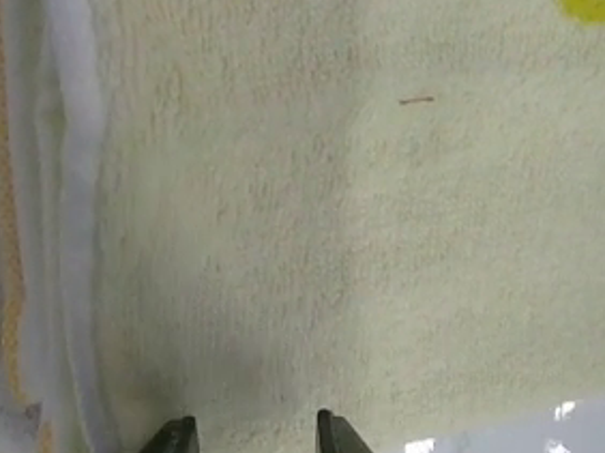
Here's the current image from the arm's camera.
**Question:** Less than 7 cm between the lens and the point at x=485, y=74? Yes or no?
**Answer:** no

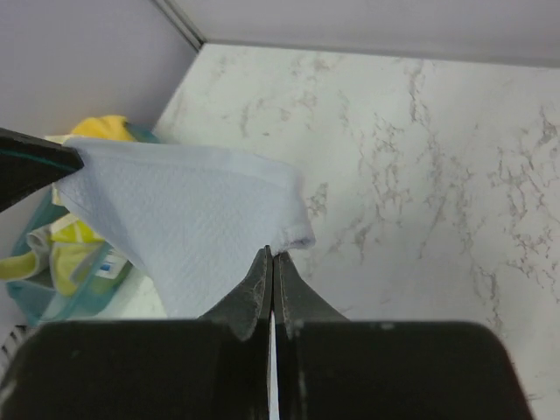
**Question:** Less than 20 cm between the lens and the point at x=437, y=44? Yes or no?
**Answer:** no

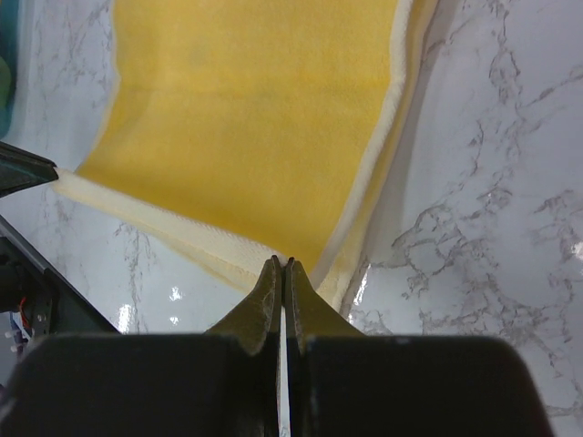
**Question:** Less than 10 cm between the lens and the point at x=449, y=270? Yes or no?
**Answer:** no

